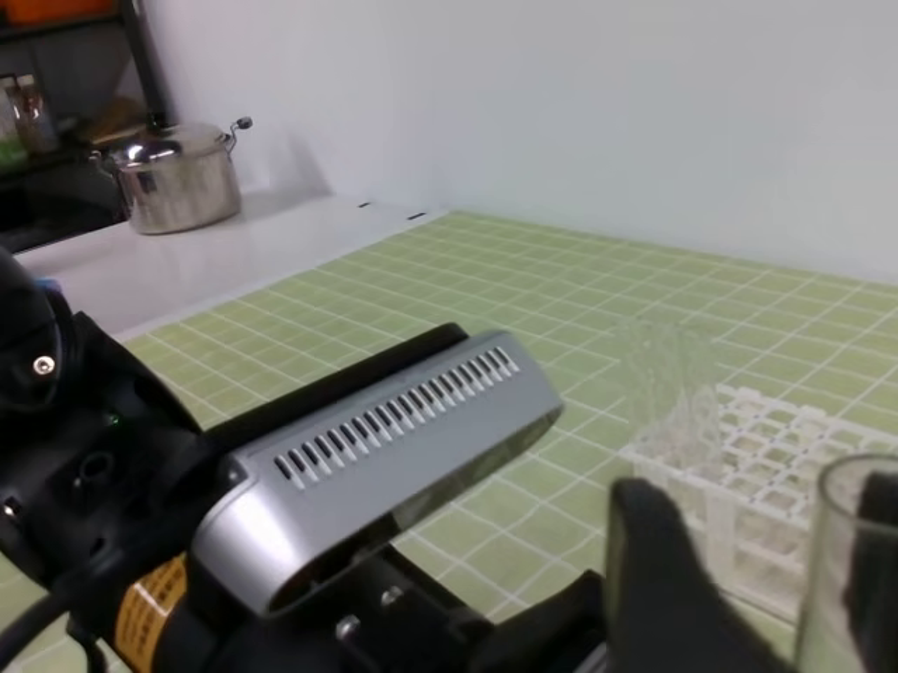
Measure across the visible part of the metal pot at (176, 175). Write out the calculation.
Physical size ≈ 17.8 cm
Edges: (176, 127), (190, 227)
Size in the image = √((190 − 176)² + (227 − 127)²) = 101 px
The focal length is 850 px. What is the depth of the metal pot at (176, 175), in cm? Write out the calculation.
Depth = focal length × physical size ÷ size in the image = 850 × 17.8 ÷ 101 = 149.8 cm
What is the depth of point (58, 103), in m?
2.035
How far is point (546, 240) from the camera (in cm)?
108.6
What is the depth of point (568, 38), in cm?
99.3
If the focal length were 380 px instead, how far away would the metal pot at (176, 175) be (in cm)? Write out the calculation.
Depth = focal length × physical size ÷ size in the image = 380 × 17.8 ÷ 101 = 67.0 cm
